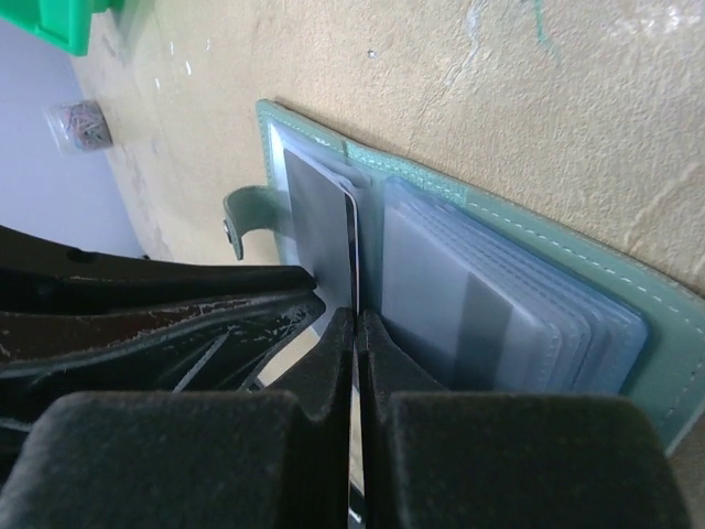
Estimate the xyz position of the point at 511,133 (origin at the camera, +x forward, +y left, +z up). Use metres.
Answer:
(0.088, -0.031, 0.028)

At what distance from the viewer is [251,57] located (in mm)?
165

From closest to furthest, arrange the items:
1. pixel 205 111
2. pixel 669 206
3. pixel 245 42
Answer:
pixel 669 206
pixel 245 42
pixel 205 111

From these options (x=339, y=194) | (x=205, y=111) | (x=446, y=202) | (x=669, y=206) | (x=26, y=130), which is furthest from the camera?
(x=26, y=130)

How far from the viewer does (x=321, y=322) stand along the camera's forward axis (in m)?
0.180

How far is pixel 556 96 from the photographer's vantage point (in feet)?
0.257

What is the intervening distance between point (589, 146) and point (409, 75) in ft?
0.156

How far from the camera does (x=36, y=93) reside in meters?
0.578

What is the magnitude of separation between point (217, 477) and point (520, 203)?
0.082 m

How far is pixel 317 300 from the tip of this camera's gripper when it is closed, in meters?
0.020

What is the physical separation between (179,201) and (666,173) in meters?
0.345

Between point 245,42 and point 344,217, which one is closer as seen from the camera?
point 344,217

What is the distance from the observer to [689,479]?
84 millimetres

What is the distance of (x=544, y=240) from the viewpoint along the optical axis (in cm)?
8.8

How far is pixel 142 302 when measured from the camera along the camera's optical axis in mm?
148

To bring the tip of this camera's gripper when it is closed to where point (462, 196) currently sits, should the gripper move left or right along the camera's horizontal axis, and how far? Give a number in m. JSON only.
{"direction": "right", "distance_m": 0.025}

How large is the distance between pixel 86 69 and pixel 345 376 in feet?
1.829

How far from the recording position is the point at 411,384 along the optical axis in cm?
8.2

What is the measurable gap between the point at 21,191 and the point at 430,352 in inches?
27.54

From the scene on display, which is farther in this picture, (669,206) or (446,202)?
(446,202)

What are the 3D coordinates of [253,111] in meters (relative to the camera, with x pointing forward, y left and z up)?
(0.180, 0.044, 0.066)

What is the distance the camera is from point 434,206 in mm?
106

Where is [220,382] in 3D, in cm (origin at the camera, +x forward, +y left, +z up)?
(15.7, 5.1, -4.1)

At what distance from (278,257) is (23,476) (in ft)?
0.643

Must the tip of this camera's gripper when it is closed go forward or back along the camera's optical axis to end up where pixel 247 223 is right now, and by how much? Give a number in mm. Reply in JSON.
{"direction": "forward", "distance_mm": 37}

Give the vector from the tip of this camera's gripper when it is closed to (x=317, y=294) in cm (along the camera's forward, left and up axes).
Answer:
(2.7, 1.6, 0.6)
